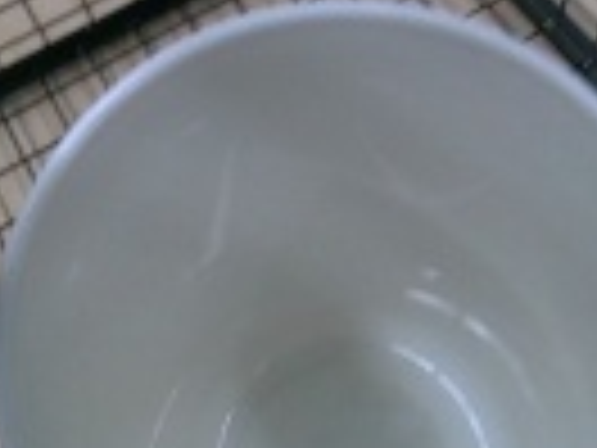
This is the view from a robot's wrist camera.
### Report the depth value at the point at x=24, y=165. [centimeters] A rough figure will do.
23 cm

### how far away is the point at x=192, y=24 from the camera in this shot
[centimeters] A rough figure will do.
24 cm

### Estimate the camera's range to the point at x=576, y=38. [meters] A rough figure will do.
0.23 m

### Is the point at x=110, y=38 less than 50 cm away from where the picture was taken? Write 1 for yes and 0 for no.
1

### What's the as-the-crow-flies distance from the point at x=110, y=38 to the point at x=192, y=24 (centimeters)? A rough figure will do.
2 cm

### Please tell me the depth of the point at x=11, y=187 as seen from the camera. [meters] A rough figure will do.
0.23 m

